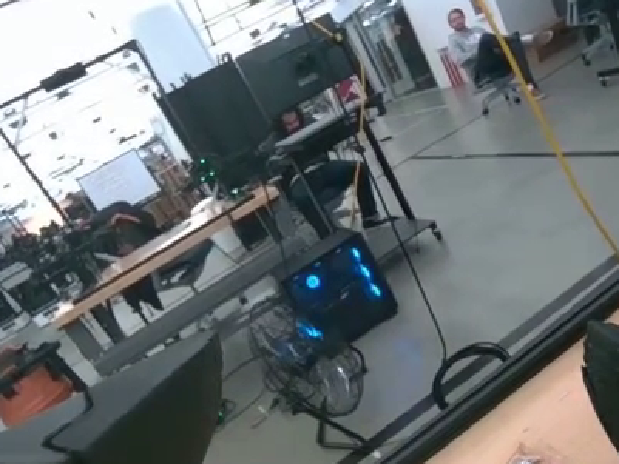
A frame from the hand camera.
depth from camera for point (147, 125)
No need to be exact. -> ~3.1 m.
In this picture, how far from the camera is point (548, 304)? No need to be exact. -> ~1.9 m.
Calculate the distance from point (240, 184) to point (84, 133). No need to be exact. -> ~1.0 m.
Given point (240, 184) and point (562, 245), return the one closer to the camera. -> Point (562, 245).
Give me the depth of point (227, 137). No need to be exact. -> ~2.8 m.
